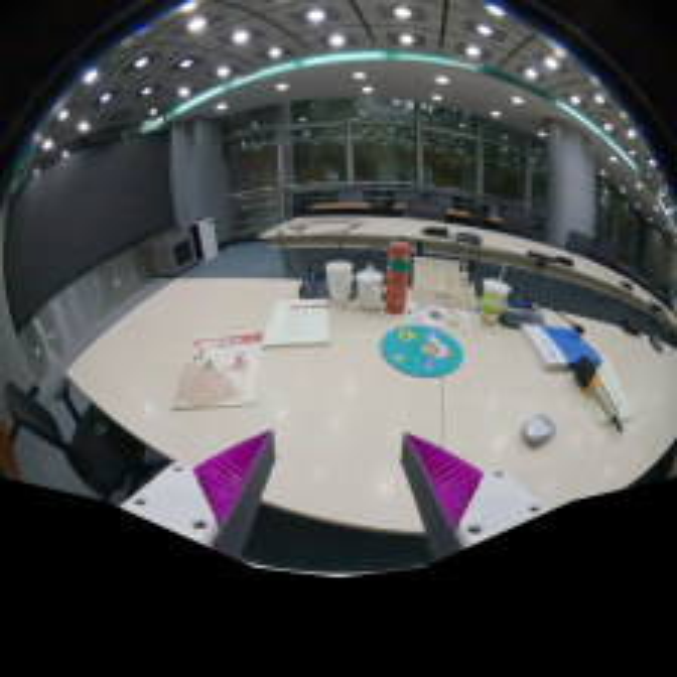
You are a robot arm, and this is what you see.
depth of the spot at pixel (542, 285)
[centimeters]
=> About 239.6 cm
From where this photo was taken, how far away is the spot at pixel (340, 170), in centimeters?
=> About 443.9 cm
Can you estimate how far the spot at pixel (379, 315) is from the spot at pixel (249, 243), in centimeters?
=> About 485.6 cm
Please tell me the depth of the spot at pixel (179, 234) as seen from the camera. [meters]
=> About 3.849 m
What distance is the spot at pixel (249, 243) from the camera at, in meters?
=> About 4.883 m
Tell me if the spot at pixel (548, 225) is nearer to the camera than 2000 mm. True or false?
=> False
